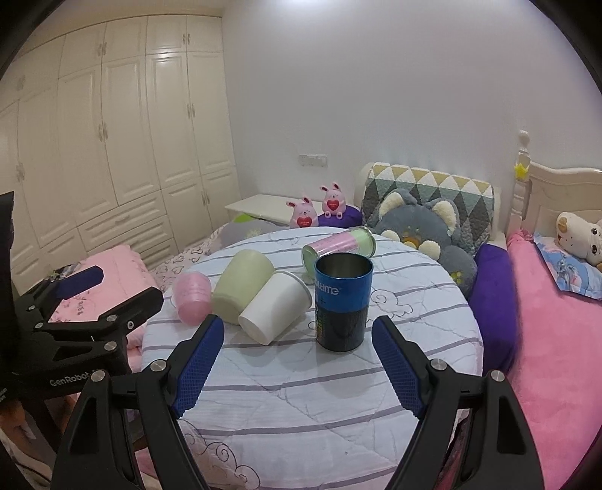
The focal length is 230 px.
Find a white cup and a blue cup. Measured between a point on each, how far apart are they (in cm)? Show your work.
White cup: at (274, 307), depth ~ 28.3 cm
Blue cup: at (343, 301), depth ~ 23.4 cm
Gap across the image ~ 7.8 cm
Depth gap = 28.3 - 23.4 = 4.9 cm
Straight-line distance = sqrt(gap across the image**2 + depth gap**2) = sqrt(7.8**2 + 4.9**2) = 9.2 cm
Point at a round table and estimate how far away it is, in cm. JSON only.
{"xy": [301, 395], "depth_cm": 22.3}
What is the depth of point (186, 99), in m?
1.49
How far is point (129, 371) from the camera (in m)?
0.08
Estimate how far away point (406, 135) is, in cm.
100.6
